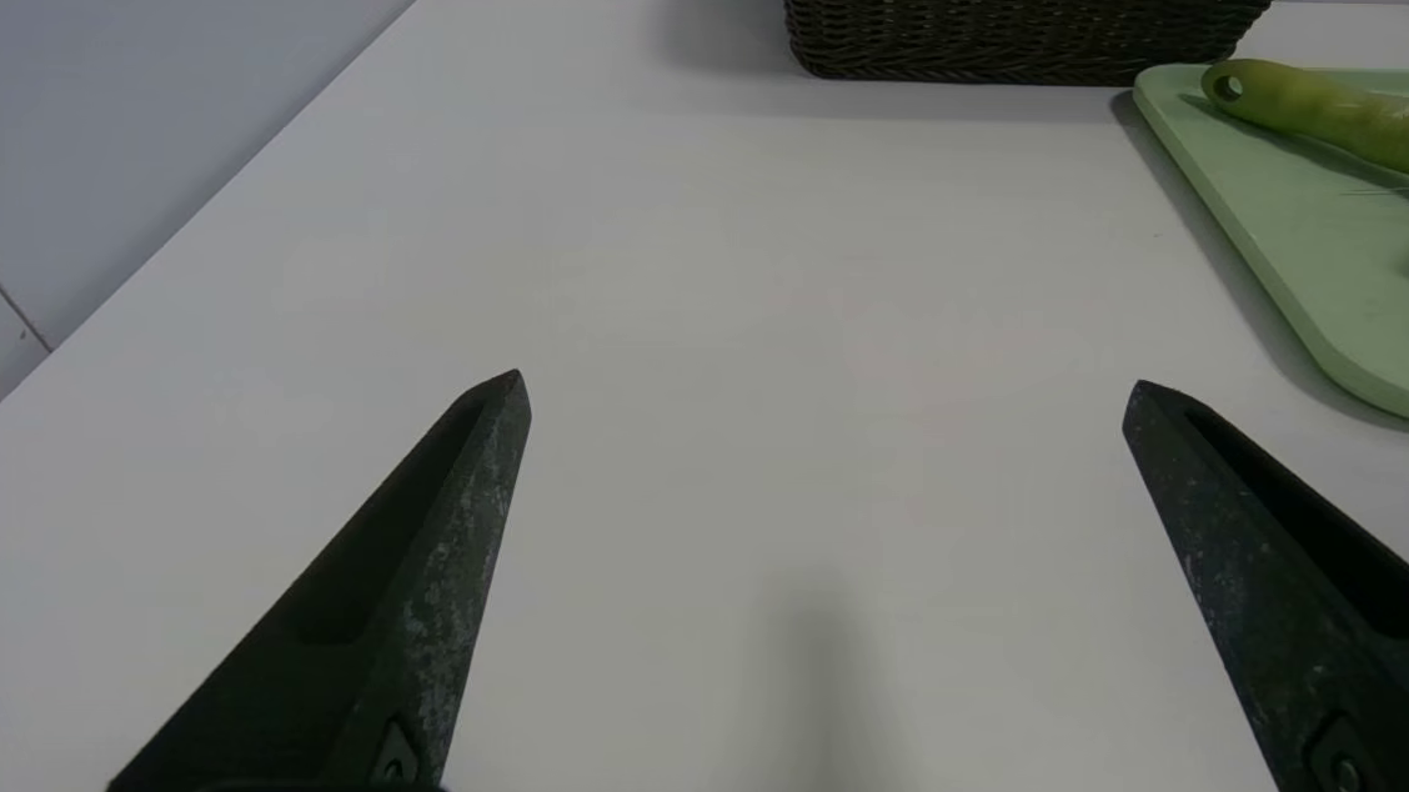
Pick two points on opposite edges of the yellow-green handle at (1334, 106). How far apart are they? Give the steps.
Real span ~ 2.6 cm
Opposite edges: (1326, 141), (1341, 83)
Apparent span = sqrt((1341 - 1326)**2 + (141 - 83)**2) = 60 px
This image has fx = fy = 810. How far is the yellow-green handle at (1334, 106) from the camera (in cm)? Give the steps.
Distance = focal length * real span / apparent span = 810 * 2.6 / 60 = 35.1 cm
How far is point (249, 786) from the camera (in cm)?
5.9
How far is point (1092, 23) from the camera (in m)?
0.404
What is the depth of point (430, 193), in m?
0.341
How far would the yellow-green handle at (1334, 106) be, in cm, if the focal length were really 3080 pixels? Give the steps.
Distance = focal length * real span / apparent span = 3080 * 2.6 / 60 = 133.5 cm
